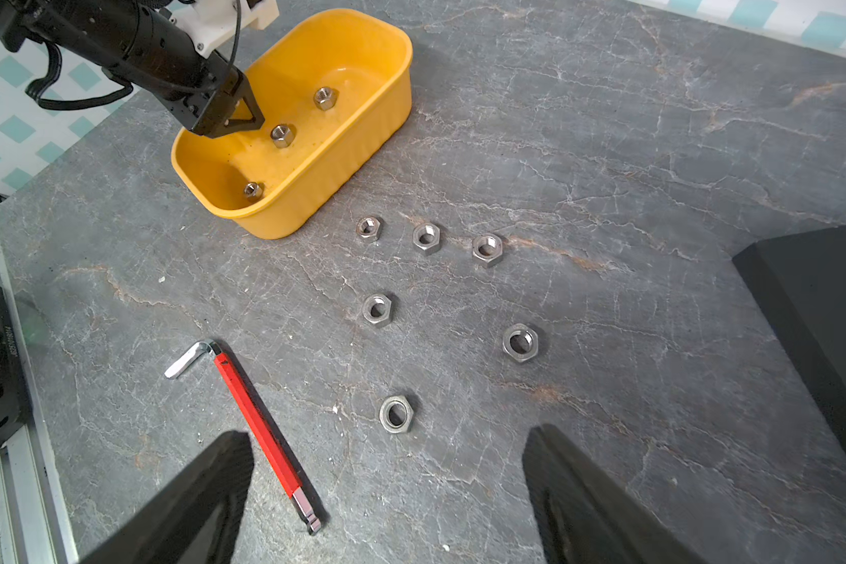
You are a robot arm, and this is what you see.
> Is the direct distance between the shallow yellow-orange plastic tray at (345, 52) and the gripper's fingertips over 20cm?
Yes
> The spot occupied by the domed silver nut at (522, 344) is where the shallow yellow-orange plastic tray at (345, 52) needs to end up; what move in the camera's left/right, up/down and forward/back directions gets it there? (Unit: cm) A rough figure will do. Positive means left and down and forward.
-15, +30, -16
